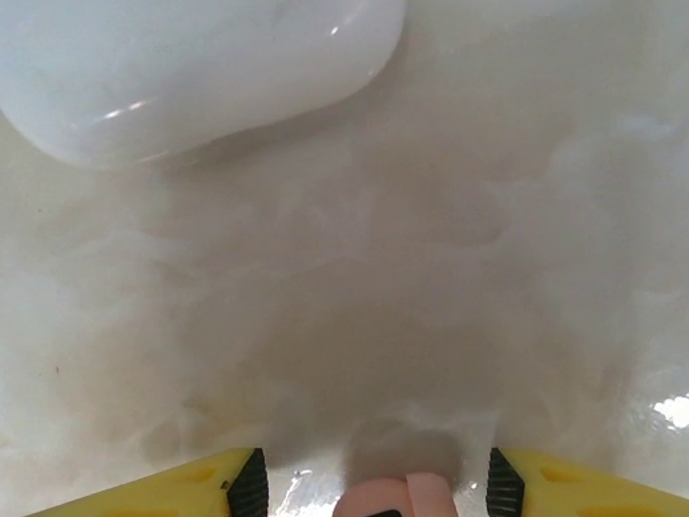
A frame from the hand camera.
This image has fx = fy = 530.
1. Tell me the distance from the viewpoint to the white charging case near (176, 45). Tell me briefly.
Close to 68 mm.
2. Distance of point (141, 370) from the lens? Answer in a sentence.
I'd say 98 mm.
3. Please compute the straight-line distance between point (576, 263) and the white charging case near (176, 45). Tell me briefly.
approx 68 mm
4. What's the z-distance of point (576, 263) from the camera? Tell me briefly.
85 mm from the camera.
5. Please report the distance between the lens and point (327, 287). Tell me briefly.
About 91 mm.
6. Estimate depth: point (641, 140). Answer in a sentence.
The camera is 80 mm from point (641, 140).
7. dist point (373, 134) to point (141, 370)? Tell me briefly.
roughly 60 mm
